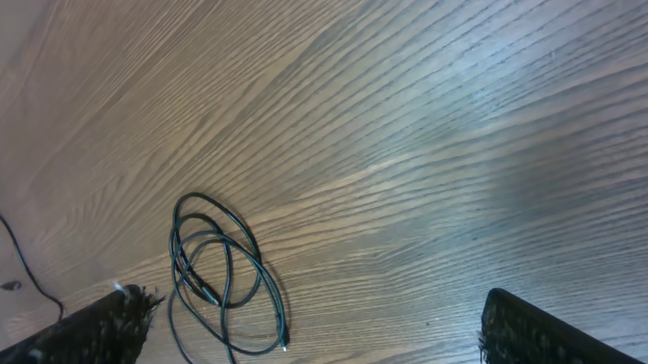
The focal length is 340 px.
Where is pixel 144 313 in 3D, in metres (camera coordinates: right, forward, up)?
(-0.050, 0.092, -0.036)

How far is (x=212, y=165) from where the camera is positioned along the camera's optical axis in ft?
1.208

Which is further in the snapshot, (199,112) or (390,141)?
(199,112)

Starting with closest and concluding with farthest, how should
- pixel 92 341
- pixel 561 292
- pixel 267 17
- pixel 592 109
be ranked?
pixel 92 341, pixel 592 109, pixel 561 292, pixel 267 17

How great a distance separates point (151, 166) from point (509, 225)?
0.392m

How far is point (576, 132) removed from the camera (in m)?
0.217

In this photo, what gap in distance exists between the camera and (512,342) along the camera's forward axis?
83 mm

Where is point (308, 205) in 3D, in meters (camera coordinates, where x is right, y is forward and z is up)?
(-0.015, 0.321, -0.022)

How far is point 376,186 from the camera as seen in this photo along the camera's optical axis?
0.287m

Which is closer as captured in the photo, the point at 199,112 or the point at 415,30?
the point at 415,30

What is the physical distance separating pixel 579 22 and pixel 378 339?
0.290 m

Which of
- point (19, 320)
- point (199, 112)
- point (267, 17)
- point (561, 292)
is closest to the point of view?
point (561, 292)

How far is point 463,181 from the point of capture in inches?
10.01

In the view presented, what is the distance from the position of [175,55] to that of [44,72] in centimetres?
28.3

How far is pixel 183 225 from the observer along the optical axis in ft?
1.346

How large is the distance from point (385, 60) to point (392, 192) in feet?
0.346

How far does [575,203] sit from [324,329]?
247mm

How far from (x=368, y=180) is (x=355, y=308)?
0.414ft

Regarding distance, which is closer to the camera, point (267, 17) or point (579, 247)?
point (579, 247)

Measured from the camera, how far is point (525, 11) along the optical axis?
216 millimetres

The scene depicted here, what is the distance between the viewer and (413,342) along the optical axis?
30.1 cm

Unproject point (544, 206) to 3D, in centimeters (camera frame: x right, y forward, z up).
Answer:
(15.2, 23.3, -1.7)

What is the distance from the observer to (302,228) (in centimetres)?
33.1
